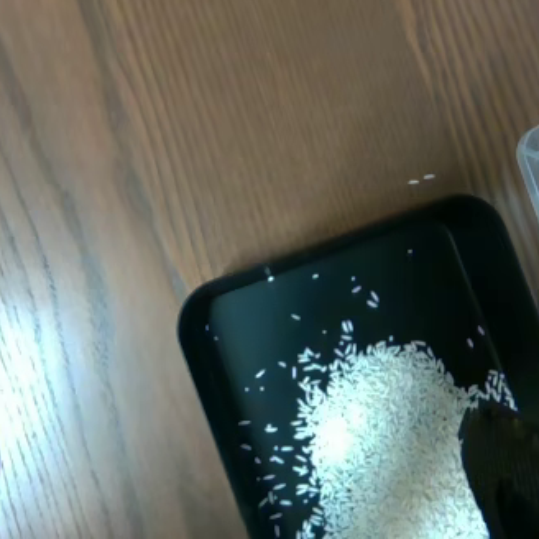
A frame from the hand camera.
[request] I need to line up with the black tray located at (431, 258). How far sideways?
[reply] 12.5 cm to the right
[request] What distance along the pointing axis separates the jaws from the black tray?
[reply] ~21.6 cm
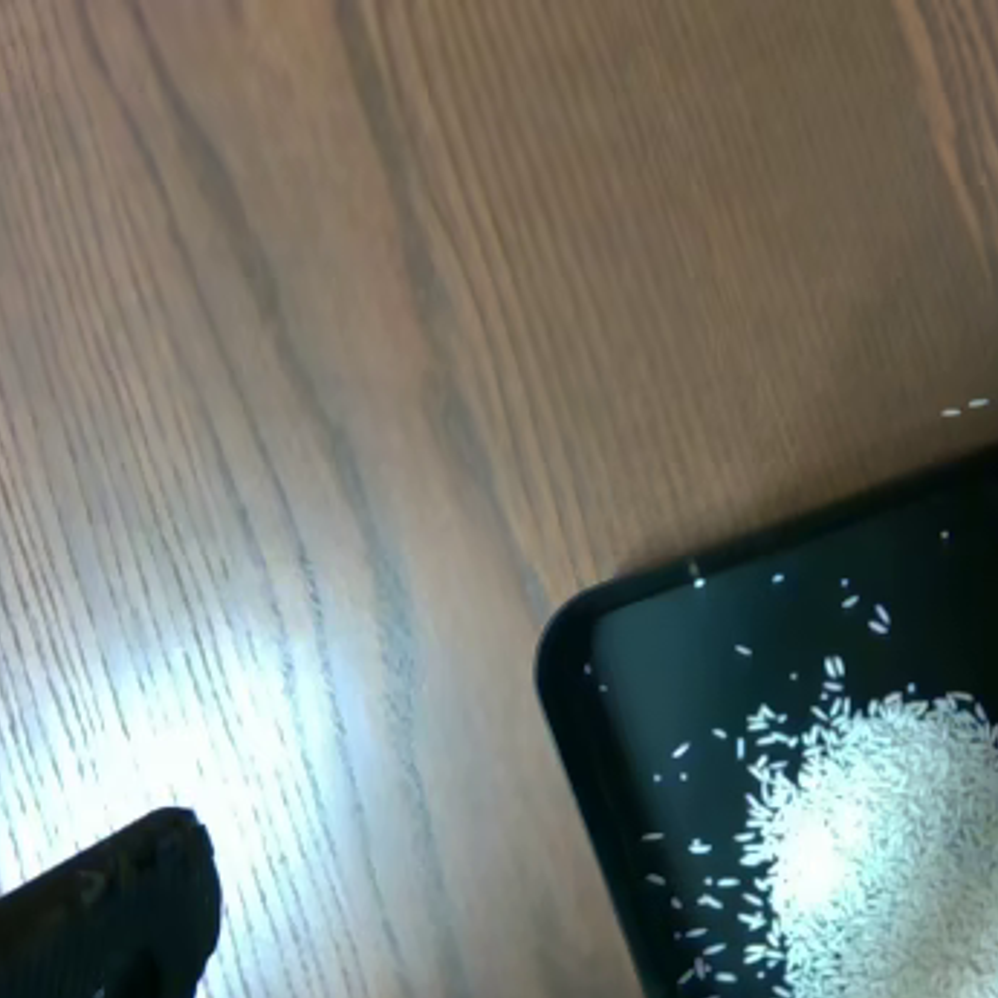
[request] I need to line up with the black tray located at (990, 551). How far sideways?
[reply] 12.8 cm to the right
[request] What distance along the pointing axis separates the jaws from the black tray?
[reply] ~21.5 cm
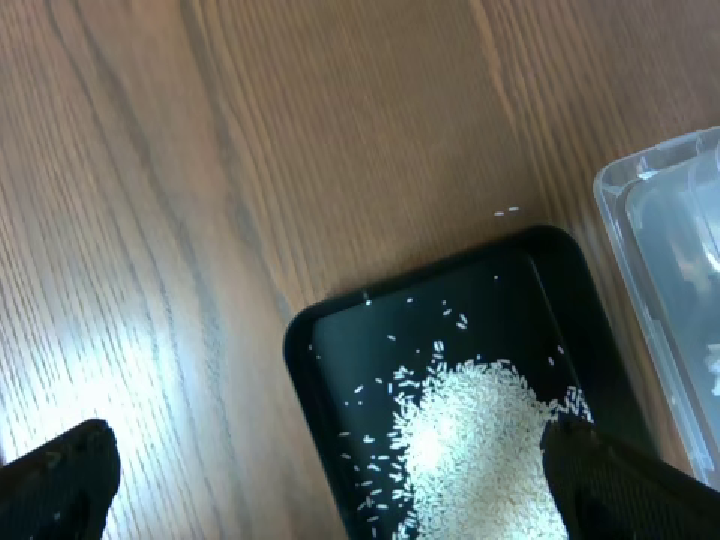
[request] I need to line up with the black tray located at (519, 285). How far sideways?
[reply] 12.8 cm to the right
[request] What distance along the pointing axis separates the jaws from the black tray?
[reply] ~21.5 cm
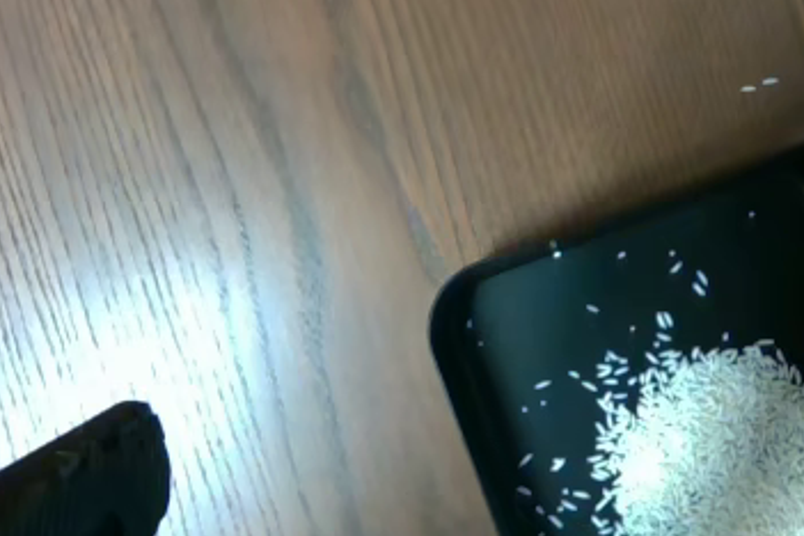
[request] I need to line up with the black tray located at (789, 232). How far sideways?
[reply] 13.2 cm to the right
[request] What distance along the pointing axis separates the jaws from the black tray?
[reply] ~20.7 cm
